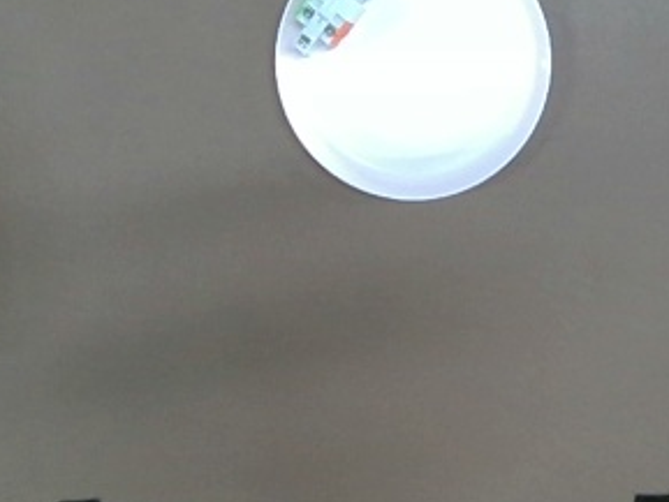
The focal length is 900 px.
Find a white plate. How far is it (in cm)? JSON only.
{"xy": [415, 109], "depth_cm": 61.8}
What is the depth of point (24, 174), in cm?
63.5
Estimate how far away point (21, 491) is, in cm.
67.4
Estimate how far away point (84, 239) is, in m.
0.641
